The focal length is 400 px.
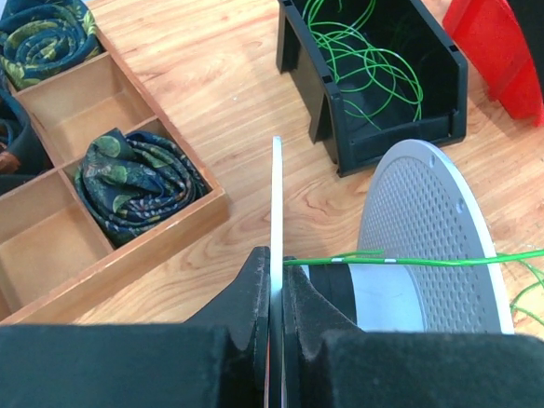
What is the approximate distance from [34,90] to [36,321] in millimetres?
188

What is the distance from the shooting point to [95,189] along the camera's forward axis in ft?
0.86

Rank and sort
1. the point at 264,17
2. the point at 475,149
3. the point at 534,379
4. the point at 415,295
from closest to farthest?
the point at 534,379
the point at 415,295
the point at 475,149
the point at 264,17

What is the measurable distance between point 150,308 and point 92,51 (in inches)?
8.73

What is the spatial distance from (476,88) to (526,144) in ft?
0.26

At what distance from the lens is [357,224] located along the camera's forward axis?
339 mm

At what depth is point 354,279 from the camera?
0.17 m

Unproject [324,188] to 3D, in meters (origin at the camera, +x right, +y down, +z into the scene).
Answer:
(0.046, -0.013, 0.353)

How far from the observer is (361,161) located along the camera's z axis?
0.33 meters

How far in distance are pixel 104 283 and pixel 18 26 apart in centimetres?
25.1

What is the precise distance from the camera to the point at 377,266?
0.18 meters

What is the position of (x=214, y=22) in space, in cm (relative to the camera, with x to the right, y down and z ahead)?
(-6.2, -19.7, 44.1)

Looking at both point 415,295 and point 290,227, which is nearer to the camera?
point 415,295

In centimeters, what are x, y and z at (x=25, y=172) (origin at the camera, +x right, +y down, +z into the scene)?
(-18.0, -2.3, 29.5)

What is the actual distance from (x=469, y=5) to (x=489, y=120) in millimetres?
119

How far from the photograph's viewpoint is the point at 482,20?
0.39m

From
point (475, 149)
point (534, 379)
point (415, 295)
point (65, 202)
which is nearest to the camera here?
point (534, 379)

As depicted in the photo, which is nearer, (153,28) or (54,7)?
(54,7)

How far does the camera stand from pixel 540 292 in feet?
1.04

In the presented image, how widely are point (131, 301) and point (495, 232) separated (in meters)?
0.30

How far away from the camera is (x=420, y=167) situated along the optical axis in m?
0.17

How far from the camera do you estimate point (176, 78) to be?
403 millimetres

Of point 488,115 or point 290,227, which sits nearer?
point 290,227
